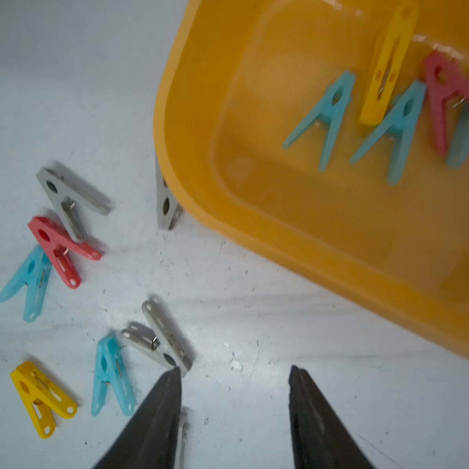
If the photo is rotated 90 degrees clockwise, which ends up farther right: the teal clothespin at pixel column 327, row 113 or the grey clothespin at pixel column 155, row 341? the teal clothespin
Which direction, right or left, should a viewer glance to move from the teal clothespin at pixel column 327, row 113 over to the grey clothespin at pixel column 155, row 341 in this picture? left
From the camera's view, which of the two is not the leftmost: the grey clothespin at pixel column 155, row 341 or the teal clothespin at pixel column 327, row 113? the teal clothespin
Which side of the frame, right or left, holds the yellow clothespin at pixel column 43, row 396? left
